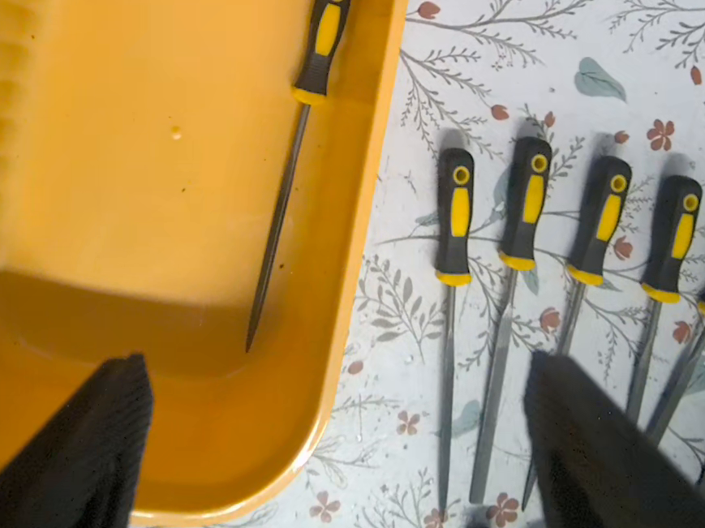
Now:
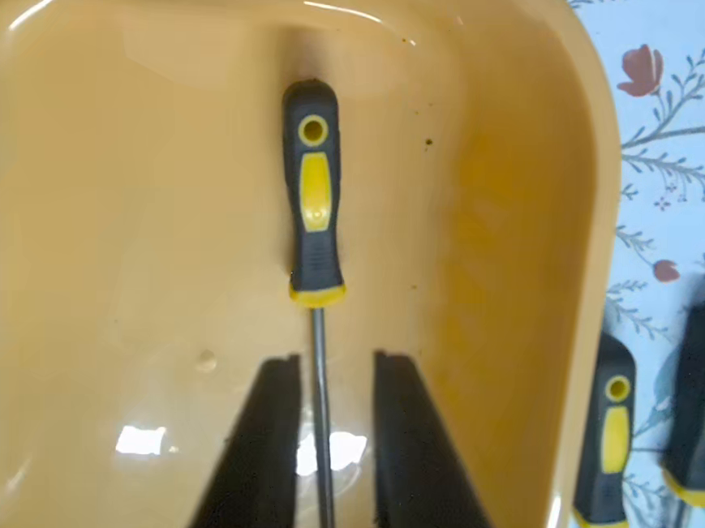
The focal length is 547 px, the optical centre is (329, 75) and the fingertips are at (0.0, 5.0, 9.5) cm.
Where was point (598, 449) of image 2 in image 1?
[449, 221]
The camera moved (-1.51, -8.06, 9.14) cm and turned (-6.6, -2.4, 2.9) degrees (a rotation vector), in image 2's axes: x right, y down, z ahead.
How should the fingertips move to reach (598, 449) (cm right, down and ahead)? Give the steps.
Same point in image 1: (449, 221)
Lens distortion: small
Corrected for the turn = (449, 221) rotated by (6.6, 2.4, -2.9) degrees = (476, 150)
Shift in y = 150 − 449 = -299 px
Pixels from centre = 150 − 75 = 75 px
Depth = (focal length × move down − pixels from centre × move ahead) ÷ shift = (547 × (-8.06) − 75 × 9.14) ÷ (-299) = (-4408.82 − 685.5) ÷ (-299) = -5094.32 ÷ (-299) = 17.0 cm
Right of the camera ≈ 8.4 cm
Down from the camera ≈ 10.9 cm
From the fingertips = (right, down, depth) − fingertips = (8.4, 10.9, 17.0) − (0.0, 5.0, 9.5) = (8.4, 5.9, 7.5) cm
If I closed now, would that point be between the fingertips? no
